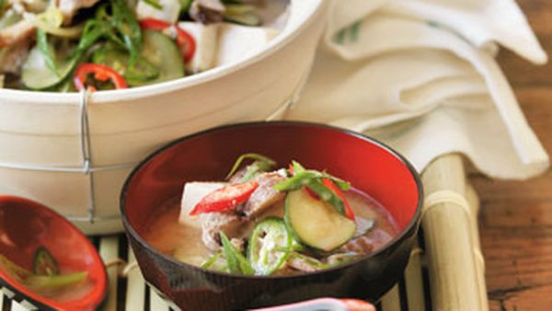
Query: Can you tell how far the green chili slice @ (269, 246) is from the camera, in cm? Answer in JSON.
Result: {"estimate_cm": 59.7}
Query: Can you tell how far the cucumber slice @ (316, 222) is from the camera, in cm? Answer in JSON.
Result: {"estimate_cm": 60.2}
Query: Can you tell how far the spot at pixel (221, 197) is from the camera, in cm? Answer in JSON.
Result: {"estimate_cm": 61.9}
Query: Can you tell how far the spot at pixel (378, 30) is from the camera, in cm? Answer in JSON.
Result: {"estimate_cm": 82.5}
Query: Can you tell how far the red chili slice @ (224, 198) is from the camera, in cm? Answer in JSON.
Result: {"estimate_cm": 61.8}
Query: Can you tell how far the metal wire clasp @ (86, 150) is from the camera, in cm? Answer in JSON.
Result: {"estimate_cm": 65.3}
